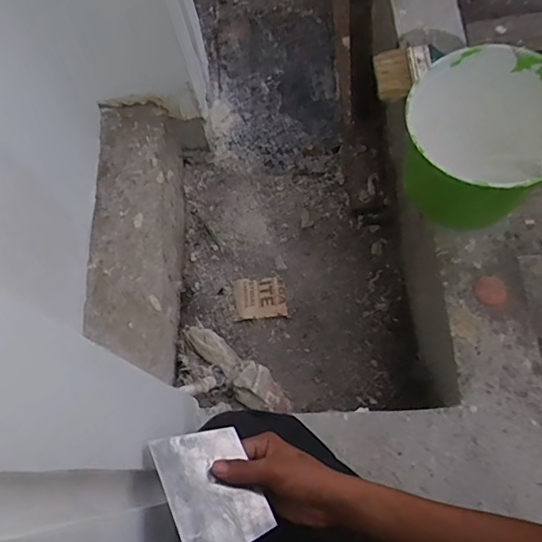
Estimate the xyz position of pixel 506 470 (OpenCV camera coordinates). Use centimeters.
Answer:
(31.2, 26.6, 71.0)

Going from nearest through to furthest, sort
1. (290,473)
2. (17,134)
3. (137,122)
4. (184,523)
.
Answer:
(184,523) → (290,473) → (17,134) → (137,122)

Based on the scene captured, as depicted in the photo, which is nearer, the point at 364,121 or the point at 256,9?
the point at 364,121

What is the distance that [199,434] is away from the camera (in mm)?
508

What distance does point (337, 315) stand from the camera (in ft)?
3.455

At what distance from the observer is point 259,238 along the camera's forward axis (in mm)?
1127

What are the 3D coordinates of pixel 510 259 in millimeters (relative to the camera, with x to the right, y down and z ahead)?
(371, -17, 839)

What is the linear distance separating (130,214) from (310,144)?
48.5cm

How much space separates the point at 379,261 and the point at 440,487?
1.647ft

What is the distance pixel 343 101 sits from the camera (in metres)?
1.213

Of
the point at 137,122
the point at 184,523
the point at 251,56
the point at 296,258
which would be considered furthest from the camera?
the point at 251,56

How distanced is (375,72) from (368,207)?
28.2 centimetres

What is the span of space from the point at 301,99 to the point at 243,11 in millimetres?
327

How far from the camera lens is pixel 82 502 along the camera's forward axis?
36.7 cm

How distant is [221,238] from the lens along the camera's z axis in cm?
112.6

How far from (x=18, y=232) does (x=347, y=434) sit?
1.717 feet

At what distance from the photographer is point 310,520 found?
49.7 cm

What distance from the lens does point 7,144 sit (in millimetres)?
641

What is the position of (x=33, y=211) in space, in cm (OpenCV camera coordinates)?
(-33.0, -8.3, 69.3)

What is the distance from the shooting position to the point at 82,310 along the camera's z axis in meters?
0.838

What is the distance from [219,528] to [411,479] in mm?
347

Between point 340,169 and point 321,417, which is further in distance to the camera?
point 340,169

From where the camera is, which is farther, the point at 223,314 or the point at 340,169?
the point at 340,169
